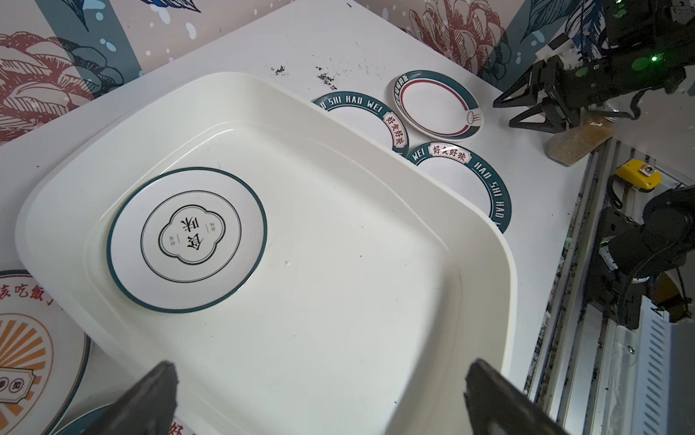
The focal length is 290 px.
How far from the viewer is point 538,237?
501mm

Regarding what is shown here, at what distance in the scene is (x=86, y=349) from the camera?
0.890 ft

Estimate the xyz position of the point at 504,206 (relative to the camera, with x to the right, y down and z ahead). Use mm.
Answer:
(251, -18, 500)

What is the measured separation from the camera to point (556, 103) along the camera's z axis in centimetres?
48.0

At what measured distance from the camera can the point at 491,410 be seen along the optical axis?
8.7cm

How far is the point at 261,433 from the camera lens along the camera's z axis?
0.948ft

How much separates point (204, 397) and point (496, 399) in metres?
0.288

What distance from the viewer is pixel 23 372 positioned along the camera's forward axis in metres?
0.259

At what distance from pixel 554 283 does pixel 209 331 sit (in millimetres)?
485

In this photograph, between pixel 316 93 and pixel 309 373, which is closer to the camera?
pixel 309 373

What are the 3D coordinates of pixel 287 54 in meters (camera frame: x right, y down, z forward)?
(-0.123, -0.306, 0.570)

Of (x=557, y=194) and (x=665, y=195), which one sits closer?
(x=665, y=195)

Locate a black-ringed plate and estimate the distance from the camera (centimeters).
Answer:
(186, 240), 34.9 centimeters

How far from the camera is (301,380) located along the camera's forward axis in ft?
1.050

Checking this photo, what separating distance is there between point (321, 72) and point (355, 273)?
1.263 ft

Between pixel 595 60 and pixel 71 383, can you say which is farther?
pixel 595 60

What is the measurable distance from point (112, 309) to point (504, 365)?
1.269 ft

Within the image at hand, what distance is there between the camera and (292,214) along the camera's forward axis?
406 millimetres
